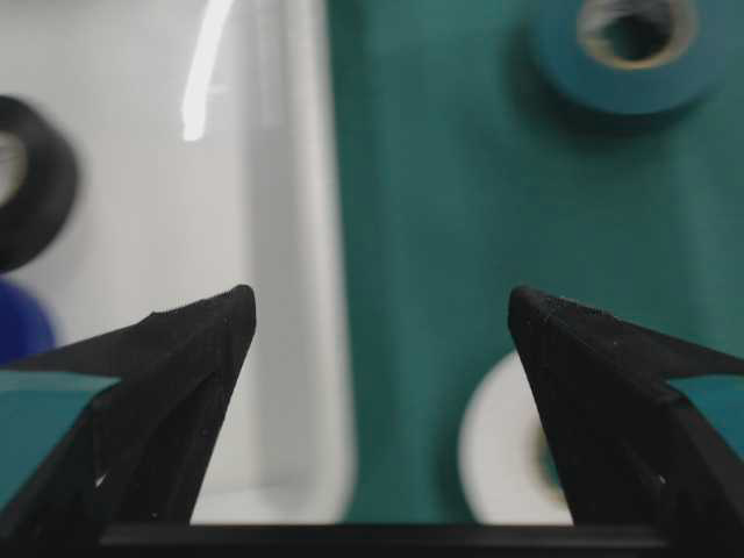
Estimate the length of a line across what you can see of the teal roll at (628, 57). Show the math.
True span ≈ 6.6 cm
Endpoints: (536, 57), (729, 57)
Apparent span = 729 − 536 = 193 px
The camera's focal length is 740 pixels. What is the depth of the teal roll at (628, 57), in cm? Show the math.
Depth = focal length × true span / apparent span = 740 × 6.6 / 193 = 25.3 cm
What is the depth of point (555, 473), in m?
0.231
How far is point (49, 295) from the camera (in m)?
0.289
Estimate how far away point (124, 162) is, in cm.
30.0
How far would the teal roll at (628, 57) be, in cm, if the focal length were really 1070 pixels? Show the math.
Depth = focal length × true span / apparent span = 1070 × 6.6 / 193 = 36.6 cm
